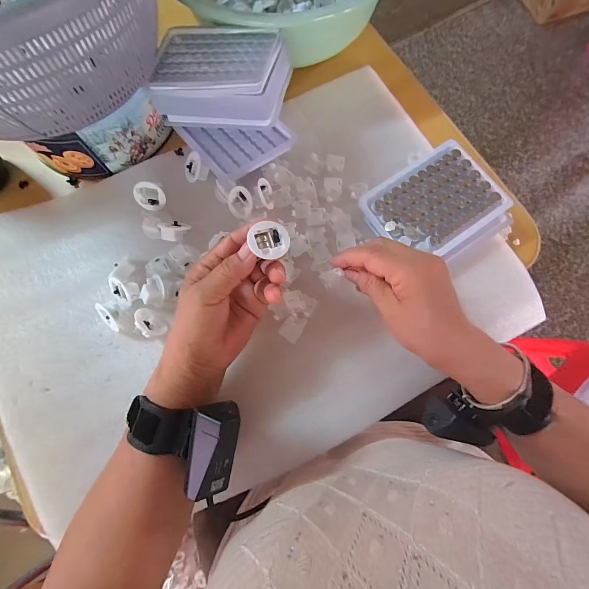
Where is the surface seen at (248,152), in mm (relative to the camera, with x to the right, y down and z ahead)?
(-49, -156, 345)

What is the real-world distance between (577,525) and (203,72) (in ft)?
1.520

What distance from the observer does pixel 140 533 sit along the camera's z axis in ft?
0.791

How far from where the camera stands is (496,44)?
1.340 m

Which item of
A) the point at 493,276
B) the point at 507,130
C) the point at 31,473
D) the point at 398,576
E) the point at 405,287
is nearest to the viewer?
the point at 398,576

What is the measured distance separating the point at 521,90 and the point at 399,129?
54.68 inches

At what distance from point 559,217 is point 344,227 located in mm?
1231

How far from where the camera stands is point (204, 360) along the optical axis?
0.832 feet

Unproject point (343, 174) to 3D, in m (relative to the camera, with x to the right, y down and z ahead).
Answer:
(0.057, -0.138, 0.359)

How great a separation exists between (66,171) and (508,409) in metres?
0.508

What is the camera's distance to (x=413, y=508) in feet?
0.682

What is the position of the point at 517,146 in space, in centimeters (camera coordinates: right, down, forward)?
(87.5, -58.1, 120.2)

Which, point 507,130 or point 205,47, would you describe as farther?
point 507,130

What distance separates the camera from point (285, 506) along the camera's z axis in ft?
0.785

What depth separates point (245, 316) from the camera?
0.922 ft

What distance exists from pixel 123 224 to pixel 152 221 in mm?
42

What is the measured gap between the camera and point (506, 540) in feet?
0.575

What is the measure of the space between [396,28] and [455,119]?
1.715ft

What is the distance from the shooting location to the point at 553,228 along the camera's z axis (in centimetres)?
112.0

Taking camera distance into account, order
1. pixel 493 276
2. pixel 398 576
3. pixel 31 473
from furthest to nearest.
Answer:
pixel 493 276
pixel 31 473
pixel 398 576

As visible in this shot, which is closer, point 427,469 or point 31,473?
point 427,469

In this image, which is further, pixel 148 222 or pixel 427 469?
pixel 148 222

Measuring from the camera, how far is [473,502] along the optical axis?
0.198 m
